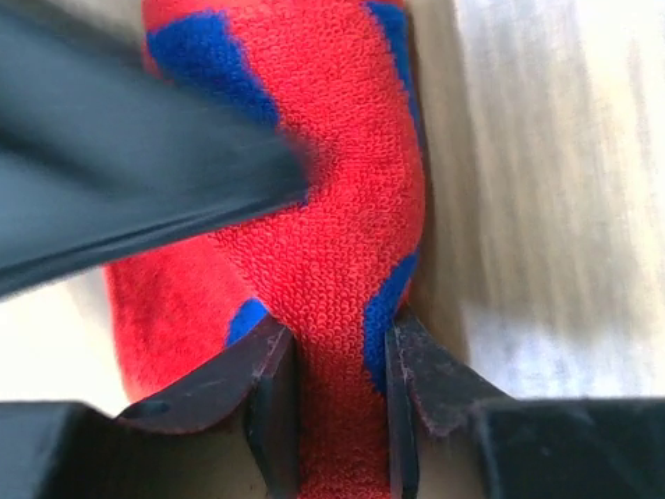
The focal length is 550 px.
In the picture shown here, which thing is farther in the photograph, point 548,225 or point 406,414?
point 548,225

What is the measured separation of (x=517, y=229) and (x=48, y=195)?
107 millimetres

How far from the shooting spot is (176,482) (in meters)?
0.054

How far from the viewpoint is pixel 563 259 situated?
13.7 cm

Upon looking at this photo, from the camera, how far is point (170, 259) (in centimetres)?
15.4

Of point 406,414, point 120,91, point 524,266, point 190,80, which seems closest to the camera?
point 406,414

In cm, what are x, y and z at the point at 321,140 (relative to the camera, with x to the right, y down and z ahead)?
(-0.2, -2.3, 11.7)

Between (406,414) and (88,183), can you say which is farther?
(88,183)

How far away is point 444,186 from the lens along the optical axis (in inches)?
5.75

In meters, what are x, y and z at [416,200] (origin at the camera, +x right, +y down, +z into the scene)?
(0.020, -0.011, 0.126)

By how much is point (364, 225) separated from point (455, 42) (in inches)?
2.12

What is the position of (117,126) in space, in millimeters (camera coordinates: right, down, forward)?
(-38, -22, 98)

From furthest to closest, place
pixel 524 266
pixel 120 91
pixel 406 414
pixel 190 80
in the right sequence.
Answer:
1. pixel 524 266
2. pixel 190 80
3. pixel 120 91
4. pixel 406 414

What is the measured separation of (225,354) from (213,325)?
0.047 meters

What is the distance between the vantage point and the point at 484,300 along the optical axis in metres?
0.151

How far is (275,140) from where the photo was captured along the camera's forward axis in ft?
0.347

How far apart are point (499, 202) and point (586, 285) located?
1.21 inches

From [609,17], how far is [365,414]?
0.341ft

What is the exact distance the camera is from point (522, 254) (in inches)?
5.58

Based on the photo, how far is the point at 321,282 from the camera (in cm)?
11.8

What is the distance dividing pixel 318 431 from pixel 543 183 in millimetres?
81

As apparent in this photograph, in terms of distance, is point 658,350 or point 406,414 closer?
point 406,414

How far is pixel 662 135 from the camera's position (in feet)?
0.386
